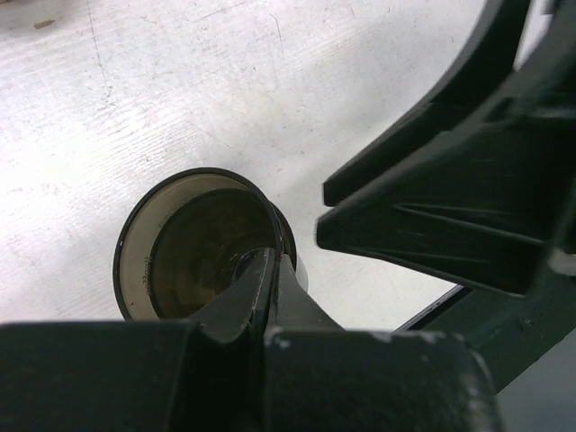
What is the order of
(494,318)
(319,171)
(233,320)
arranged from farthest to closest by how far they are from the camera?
(494,318) > (319,171) > (233,320)

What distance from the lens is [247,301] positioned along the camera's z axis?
0.301ft

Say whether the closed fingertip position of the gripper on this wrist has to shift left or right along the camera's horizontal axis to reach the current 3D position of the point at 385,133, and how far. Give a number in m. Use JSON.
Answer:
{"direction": "right", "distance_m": 0.053}

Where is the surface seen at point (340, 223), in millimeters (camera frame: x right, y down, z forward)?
(22, 1, 141)

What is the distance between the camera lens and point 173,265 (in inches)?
7.50

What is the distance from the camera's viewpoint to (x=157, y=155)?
0.837 ft

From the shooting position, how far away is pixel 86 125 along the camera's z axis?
23.8cm

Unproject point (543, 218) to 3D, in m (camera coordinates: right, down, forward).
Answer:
(0.084, -0.001, 0.114)

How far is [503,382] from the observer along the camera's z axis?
40.4cm

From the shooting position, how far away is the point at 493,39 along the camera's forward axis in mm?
145

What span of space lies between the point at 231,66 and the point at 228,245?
5.57 inches

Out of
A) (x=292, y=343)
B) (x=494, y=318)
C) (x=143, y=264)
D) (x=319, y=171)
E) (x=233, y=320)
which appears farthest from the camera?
(x=494, y=318)

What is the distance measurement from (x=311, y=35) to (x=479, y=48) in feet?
0.55

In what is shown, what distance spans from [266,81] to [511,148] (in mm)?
206

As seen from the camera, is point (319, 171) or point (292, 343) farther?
point (319, 171)

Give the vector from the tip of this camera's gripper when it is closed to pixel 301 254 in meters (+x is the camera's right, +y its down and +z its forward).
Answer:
(0.018, 0.012, 0.153)

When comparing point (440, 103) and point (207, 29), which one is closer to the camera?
point (440, 103)

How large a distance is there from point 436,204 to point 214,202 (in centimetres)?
11.8

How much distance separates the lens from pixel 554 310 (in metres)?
0.42

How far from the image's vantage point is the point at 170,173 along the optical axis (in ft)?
0.85

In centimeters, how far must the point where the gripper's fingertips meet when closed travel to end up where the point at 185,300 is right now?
6.6

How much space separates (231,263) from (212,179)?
0.06 meters

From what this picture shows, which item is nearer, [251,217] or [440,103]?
[440,103]

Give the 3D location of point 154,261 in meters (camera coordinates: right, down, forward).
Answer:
(-0.069, 0.022, 0.185)

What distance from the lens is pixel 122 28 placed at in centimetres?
23.8

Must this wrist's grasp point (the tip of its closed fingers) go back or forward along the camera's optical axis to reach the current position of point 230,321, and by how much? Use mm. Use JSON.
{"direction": "back", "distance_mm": 72}

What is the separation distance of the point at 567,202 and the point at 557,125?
2.3 cm
